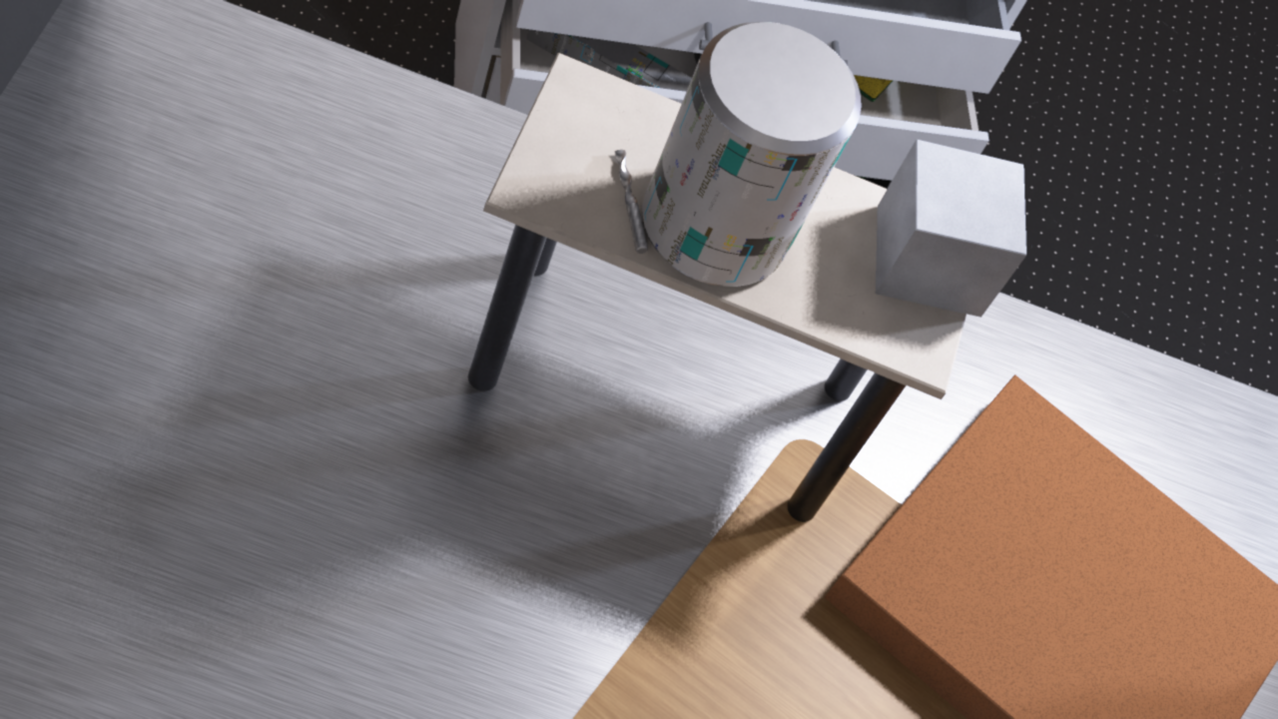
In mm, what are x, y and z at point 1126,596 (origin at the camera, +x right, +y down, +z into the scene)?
(263, 128, 983)

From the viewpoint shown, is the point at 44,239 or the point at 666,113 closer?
the point at 666,113

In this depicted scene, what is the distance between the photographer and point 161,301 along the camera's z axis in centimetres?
97.1

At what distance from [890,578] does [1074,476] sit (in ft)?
0.452

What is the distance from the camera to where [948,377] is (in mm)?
866

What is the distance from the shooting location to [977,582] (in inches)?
38.00

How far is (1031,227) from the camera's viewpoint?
2430 mm

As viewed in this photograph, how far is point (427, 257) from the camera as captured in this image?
1.027 meters

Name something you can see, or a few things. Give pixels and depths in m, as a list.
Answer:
- block [951,229]: 0.843 m

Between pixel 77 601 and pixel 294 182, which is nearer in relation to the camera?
pixel 77 601

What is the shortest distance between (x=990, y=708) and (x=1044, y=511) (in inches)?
4.84

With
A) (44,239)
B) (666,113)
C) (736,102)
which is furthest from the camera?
(44,239)

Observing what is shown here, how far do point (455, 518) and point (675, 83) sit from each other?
3.855 ft

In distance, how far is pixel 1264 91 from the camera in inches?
105.60

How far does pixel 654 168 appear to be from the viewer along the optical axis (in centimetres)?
89.1

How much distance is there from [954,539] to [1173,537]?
133 mm

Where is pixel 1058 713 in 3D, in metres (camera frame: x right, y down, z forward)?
(0.216, 0.182, 0.936)

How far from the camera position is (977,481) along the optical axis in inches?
39.35
